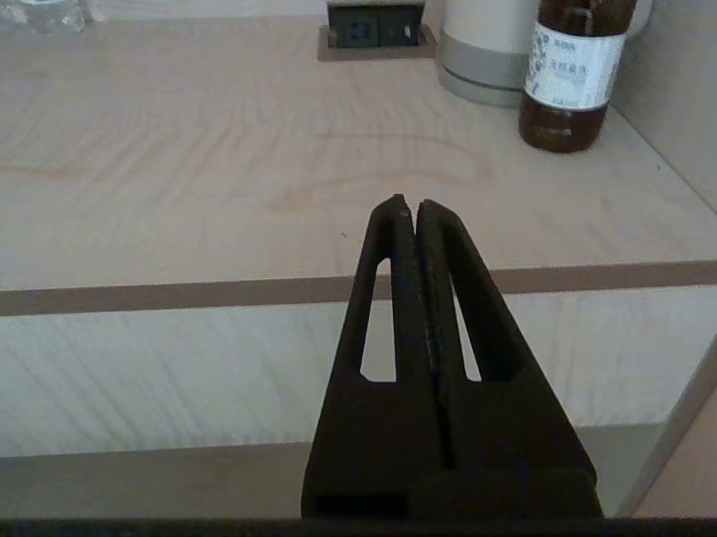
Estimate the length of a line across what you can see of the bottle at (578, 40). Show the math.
Real size ≈ 5.7 cm
Opposite edges: (535, 30), (621, 50)
Apparent size = √((621 - 535)² + (50 - 30)²) = 88 px
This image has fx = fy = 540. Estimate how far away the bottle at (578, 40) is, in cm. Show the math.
Distance from the camera = focal length · real size / apparent size = 540 · 5.7 / 88 = 35.0 cm
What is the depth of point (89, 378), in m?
0.33
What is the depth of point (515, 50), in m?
0.43
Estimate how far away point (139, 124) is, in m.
0.45
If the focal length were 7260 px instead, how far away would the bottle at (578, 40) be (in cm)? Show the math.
Distance from the camera = focal length · real size / apparent size = 7260 · 5.7 / 88 = 470.2 cm
